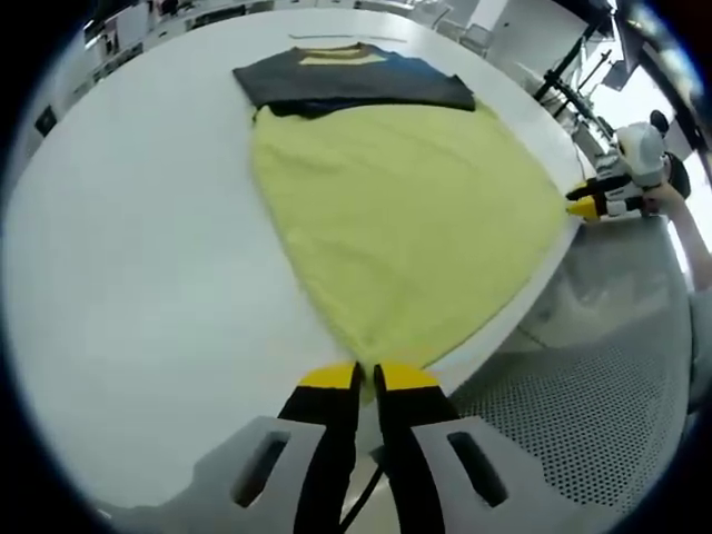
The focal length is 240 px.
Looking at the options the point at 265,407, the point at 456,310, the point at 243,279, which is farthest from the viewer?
the point at 456,310

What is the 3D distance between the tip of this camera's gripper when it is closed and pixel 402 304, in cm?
3.8

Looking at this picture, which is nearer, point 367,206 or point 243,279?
point 243,279

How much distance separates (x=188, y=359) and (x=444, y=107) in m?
0.366

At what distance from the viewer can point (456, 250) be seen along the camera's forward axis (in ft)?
0.534

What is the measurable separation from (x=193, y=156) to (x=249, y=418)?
0.201m

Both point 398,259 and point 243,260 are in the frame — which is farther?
point 398,259

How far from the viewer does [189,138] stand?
0.495ft

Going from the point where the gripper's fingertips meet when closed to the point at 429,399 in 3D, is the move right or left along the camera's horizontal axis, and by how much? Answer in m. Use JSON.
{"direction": "right", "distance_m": 0.026}

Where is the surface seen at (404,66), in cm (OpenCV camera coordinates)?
(6.1, -32.4, 28.3)

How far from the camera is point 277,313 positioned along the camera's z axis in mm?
122

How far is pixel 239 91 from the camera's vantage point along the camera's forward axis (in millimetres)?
187

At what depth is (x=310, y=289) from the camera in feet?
0.426

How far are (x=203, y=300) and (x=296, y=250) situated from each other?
0.066m

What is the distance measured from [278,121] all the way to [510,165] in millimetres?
262

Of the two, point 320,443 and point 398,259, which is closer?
point 320,443

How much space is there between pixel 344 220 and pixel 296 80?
0.659ft

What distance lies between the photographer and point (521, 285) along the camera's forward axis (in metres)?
0.168

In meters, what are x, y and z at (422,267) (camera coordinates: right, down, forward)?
(0.036, 0.002, 0.151)

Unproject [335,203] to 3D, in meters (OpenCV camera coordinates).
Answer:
(-0.021, -0.041, 0.154)

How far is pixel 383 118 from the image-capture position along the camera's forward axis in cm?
20.5

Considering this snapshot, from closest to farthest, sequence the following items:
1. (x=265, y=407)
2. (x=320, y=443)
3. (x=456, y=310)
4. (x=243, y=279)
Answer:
1. (x=320, y=443)
2. (x=265, y=407)
3. (x=243, y=279)
4. (x=456, y=310)

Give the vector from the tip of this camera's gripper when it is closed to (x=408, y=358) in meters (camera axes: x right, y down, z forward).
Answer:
(0.026, 0.004, 0.003)

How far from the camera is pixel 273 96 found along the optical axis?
0.576 ft

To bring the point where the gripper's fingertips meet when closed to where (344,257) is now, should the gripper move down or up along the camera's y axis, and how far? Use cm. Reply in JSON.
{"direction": "up", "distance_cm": 5.4}

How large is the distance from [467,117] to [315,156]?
23.0cm

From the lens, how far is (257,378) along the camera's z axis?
10.6cm
